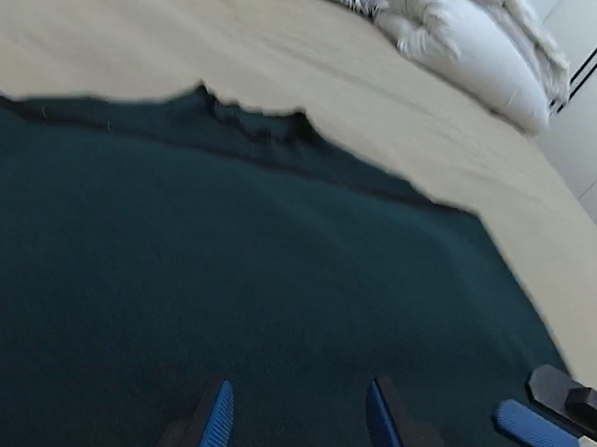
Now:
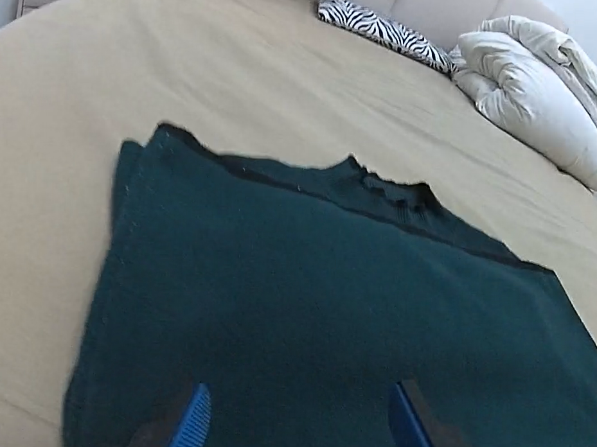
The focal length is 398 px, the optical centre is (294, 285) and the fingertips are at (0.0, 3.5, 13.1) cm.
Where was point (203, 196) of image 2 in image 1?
out of view
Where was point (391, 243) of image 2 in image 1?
[234, 185]
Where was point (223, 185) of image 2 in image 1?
[9, 135]
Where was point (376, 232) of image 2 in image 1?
[214, 173]
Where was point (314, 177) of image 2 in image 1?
[146, 113]
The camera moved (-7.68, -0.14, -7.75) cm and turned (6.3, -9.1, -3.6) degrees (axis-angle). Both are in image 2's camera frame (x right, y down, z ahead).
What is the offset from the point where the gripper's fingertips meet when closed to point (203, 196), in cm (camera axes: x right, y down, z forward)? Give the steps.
Same point in image 1: out of view, so can't triangulate
Estimated depth: about 27.2 cm
Right of the camera: about -6.4 cm
Down from the camera: about -6.3 cm
From the fingertips = (right, down, depth) - fingertips = (-6.4, -6.3, 27.2) - (0.0, 3.5, 13.1) = (-6.4, -9.8, 14.1) cm
Is that point where the fingertips would close? no
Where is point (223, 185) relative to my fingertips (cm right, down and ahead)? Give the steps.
Same point in image 1: (9, 135)
Lens distortion: too large to triangulate
Estimated depth: about 28.7 cm
Right of the camera: about -5.3 cm
Down from the camera: about -7.4 cm
From the fingertips = (right, down, depth) - fingertips = (-5.3, -7.4, 28.7) - (0.0, 3.5, 13.1) = (-5.3, -10.9, 15.6) cm
Is that point where the fingertips would close? no
